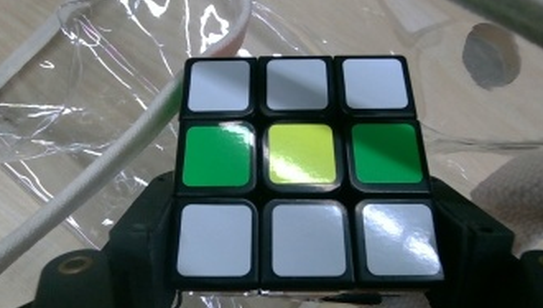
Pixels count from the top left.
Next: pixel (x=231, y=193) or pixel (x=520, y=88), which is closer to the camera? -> Pixel (x=231, y=193).
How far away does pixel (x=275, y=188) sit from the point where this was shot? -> Approx. 8 centimetres.
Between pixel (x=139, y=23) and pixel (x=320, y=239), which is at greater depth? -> Pixel (x=139, y=23).
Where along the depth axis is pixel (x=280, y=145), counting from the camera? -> Approx. 8 centimetres.
